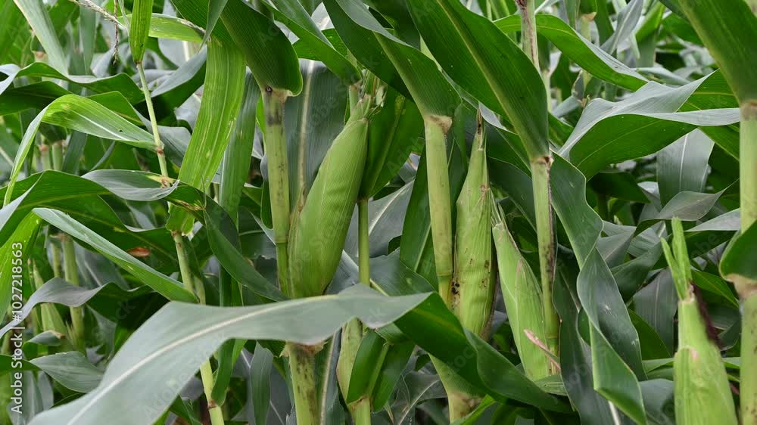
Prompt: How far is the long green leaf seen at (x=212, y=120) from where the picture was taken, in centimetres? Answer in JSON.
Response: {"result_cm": 133.6}

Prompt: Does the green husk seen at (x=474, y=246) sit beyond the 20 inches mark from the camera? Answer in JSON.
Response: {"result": true}

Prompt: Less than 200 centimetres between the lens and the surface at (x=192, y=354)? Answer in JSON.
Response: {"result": true}

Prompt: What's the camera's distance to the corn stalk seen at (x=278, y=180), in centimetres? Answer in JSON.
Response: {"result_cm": 129.4}

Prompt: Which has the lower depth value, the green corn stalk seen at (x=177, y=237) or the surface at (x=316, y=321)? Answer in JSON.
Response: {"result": "surface at (x=316, y=321)"}

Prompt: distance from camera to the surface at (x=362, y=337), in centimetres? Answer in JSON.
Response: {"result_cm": 135.5}

